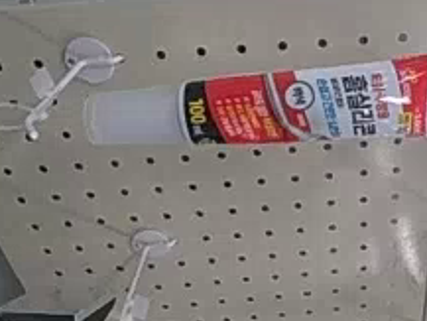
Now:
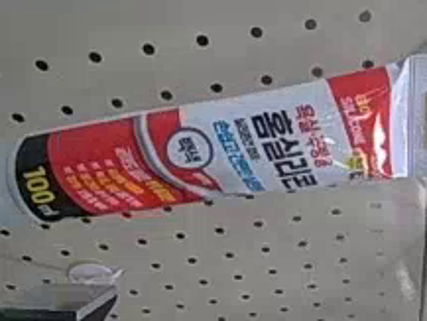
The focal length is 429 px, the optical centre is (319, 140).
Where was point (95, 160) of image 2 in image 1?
[238, 96]
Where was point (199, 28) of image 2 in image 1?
[281, 36]
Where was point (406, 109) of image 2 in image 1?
out of view
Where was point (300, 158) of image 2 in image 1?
[369, 110]
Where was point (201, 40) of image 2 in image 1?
[282, 45]
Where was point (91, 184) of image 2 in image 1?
[231, 113]
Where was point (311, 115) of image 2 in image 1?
[380, 80]
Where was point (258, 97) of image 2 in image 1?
[347, 67]
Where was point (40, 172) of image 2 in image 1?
[199, 102]
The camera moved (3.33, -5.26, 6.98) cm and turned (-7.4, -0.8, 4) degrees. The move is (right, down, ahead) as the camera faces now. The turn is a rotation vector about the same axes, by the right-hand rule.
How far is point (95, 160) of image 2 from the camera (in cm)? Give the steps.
Same point in image 1: (238, 96)
Lens distortion: small
Without the rotation = (238, 96) rotated by (7.4, 0.8, -4) degrees = (238, 45)
Disparity in x = 238 - 95 = 143 px
Pixels from centre = 238 - 319 = -81 px
Depth = (focal length * move right - pixels from centre * move ahead) / disparity = (429 * 3.33 - (-81) * 6.98) / 143 = (1428.57 - (-565.38)) / 143 = 1993.95 / 143 = 13.9 cm
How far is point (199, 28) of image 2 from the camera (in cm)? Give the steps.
Same point in image 1: (281, 36)
Lens distortion: small
Without the rotation = (281, 36) rotated by (7.4, 0.8, -4) degrees = (276, -22)
Disparity in x = 276 - 199 = 77 px
Pixels from centre = 276 - 319 = -43 px
Depth = (focal length * move right - pixels from centre * move ahead) / disparity = (429 * 3.33 - (-43) * 6.98) / 77 = (1428.57 - (-300.14)) / 77 = 1728.71 / 77 = 22.5 cm
